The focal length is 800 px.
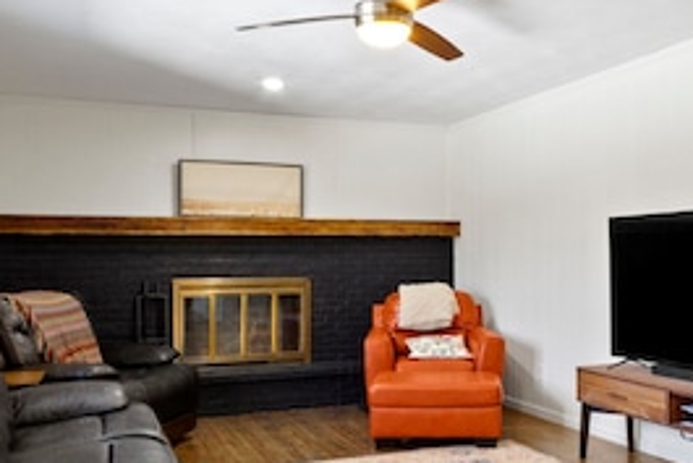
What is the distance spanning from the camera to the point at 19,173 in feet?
19.2

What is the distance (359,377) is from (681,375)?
3.06 meters

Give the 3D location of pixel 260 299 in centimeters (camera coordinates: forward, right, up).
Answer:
(627, -64, -53)

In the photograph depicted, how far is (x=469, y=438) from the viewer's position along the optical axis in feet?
15.4

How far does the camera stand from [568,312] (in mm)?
5188

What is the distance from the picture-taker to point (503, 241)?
599 centimetres

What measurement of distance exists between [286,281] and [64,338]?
1.86 metres

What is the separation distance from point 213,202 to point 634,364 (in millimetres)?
3337

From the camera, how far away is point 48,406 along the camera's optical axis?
3492 millimetres

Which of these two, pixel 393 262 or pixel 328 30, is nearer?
pixel 328 30

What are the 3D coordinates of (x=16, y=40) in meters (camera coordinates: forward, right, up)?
(4.45, -1.70, 1.00)

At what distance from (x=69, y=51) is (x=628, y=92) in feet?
10.5

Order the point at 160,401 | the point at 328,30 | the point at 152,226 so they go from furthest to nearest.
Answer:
the point at 152,226 > the point at 160,401 > the point at 328,30

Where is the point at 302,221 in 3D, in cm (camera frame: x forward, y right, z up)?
(622, -31, 8)

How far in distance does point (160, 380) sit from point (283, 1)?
8.04 ft

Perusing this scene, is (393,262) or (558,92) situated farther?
(393,262)

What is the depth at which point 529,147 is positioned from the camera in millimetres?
5637

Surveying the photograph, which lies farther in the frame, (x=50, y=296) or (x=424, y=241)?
(x=424, y=241)

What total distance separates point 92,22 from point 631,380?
10.5 ft

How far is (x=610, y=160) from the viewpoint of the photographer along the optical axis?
4773 mm

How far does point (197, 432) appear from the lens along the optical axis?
5418 millimetres

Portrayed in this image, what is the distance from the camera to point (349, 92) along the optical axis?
5.53 meters

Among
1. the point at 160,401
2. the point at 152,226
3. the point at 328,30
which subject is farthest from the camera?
the point at 152,226
